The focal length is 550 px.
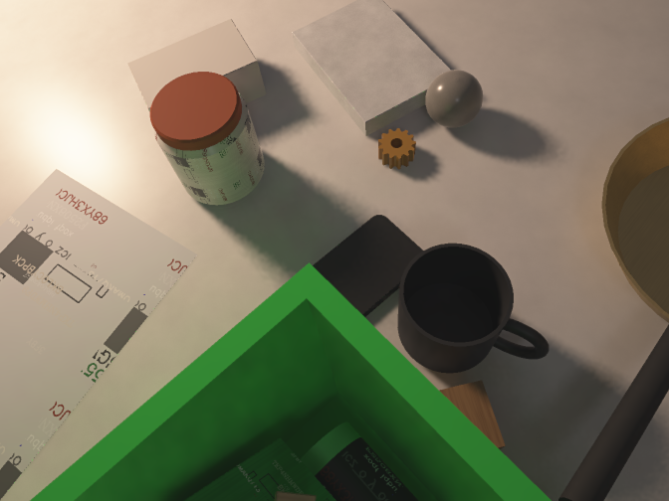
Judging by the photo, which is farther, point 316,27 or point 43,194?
point 316,27

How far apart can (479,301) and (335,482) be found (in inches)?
8.09

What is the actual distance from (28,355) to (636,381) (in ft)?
1.692

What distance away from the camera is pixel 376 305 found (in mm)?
497

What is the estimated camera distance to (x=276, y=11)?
68.8 centimetres

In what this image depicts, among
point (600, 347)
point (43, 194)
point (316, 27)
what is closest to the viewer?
point (600, 347)

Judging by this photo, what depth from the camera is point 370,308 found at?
49.5 cm

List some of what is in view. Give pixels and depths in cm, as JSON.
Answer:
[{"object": "mug", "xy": [459, 310], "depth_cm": 49.1}, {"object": "jar", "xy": [208, 137], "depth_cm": 47.4}, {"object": "ball", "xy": [454, 98], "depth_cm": 53.9}, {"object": "gear", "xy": [396, 148], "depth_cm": 55.6}]

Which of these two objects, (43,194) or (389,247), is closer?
(389,247)

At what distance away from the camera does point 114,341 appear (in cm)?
50.8

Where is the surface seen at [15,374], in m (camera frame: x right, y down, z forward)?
(-0.296, 0.115, 0.501)

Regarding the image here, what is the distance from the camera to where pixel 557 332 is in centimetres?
48.0

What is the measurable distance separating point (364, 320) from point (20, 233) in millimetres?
464

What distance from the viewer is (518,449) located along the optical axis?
0.441m

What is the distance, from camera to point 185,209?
0.568 m

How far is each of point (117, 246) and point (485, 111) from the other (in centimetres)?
40.7

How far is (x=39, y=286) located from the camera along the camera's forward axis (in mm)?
541

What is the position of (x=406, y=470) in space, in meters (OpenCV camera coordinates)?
(0.057, 0.173, 0.437)
